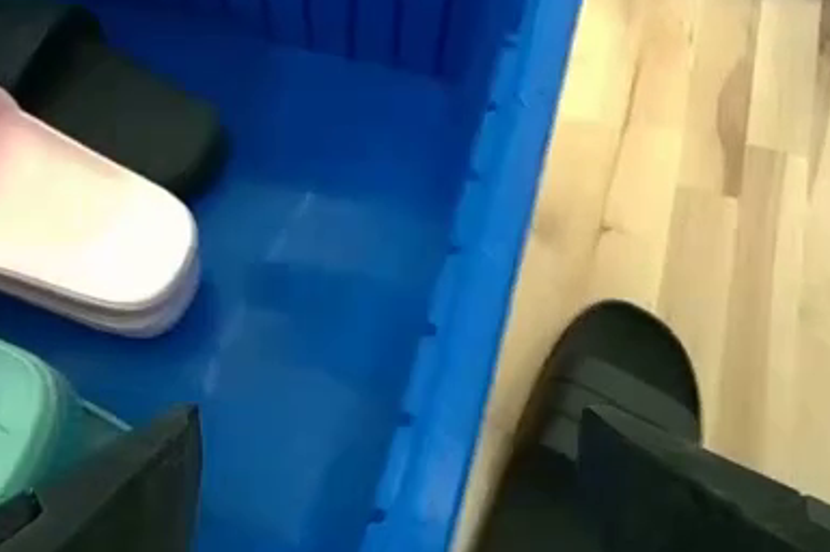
[request] To close the horizontal gap between the dark slide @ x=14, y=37 and the gripper by moving only the dark slide, should it be shifted left or right?
[reply] right
[request] Does the left side of the frame lie nearer to the dark slide than the right side does?
[reply] yes
